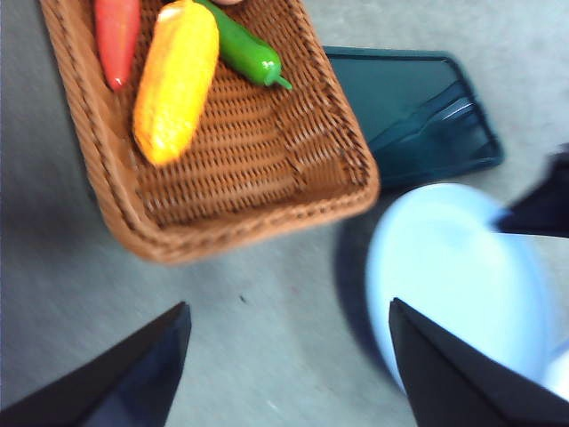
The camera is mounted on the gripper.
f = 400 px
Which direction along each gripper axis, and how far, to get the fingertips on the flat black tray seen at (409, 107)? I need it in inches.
5.3 inches right, 0.9 inches up, 14.6 inches forward

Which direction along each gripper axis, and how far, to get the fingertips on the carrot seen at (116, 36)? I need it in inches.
4.9 inches left, 3.5 inches up, 8.3 inches forward

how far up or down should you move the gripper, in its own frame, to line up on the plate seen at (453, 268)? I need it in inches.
4.7 inches down

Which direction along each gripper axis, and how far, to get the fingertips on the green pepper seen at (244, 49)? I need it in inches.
1.5 inches left, 3.2 inches up, 10.0 inches forward

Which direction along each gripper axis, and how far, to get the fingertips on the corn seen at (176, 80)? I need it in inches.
3.1 inches left, 2.4 inches up, 7.1 inches forward

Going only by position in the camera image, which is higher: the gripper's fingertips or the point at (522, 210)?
the point at (522, 210)

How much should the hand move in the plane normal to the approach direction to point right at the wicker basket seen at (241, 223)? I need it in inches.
1.2 inches left, 0.8 inches down

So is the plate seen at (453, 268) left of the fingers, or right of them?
right

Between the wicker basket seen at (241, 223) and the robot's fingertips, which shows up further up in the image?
the wicker basket seen at (241, 223)

